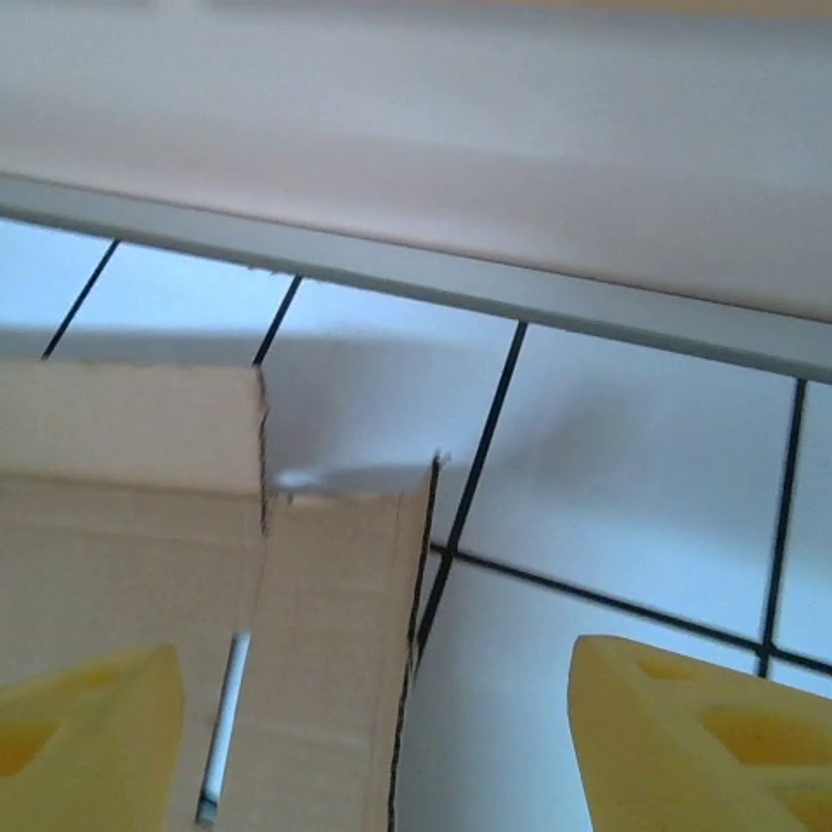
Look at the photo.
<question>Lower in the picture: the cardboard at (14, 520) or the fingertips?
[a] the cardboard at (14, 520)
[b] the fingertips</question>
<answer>b</answer>
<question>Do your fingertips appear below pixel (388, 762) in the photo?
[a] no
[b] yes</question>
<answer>a</answer>
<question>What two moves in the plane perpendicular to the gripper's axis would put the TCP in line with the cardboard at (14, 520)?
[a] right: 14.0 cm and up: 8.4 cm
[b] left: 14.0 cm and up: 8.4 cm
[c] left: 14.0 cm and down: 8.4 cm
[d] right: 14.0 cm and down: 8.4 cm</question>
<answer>c</answer>
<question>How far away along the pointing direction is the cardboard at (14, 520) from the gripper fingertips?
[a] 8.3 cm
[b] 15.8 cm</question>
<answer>b</answer>
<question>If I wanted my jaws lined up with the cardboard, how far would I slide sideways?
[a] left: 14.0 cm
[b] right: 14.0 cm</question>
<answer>a</answer>
